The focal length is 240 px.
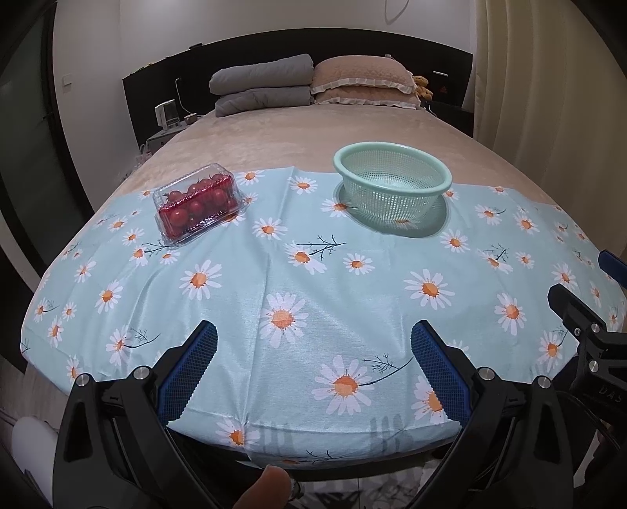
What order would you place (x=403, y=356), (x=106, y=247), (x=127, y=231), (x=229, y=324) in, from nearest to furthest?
(x=403, y=356), (x=229, y=324), (x=106, y=247), (x=127, y=231)

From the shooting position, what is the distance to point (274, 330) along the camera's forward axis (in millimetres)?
248

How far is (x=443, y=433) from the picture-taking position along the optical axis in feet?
0.570

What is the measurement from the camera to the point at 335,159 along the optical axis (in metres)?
0.379

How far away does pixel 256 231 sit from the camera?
0.360 meters

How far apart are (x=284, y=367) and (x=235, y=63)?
195.0 centimetres

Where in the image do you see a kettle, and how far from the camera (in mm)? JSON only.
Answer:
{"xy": [167, 114], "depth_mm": 1299}

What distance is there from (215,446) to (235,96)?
155.8 centimetres

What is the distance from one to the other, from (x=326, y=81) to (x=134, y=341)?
5.021 ft

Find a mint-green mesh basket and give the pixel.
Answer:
(393, 188)

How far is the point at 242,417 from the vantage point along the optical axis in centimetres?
19.6

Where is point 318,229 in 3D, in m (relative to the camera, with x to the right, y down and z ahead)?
(0.008, -0.039, 0.367)

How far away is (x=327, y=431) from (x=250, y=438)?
0.079 metres

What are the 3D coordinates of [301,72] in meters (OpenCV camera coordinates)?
(-0.067, -1.059, 1.109)

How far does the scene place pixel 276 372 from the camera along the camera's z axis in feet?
0.729

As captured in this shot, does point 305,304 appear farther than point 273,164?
No

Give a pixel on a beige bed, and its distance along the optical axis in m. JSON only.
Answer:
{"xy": [274, 137], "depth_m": 0.718}

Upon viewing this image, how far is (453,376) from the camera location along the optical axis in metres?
0.068

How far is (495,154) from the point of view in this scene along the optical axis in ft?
2.344

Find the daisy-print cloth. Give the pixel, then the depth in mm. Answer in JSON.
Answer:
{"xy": [314, 282], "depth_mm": 291}

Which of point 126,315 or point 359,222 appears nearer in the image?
point 126,315
